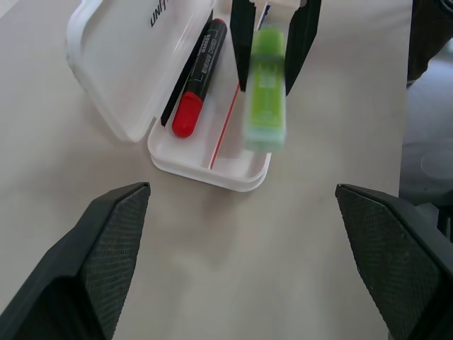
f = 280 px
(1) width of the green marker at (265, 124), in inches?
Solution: 0.8 in
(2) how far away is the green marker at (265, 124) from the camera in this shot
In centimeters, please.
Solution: 14.3 cm
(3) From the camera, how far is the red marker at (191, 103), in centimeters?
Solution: 20.8 cm
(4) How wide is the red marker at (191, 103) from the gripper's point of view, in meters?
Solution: 0.016 m
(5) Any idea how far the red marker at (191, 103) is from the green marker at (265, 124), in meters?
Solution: 0.084 m
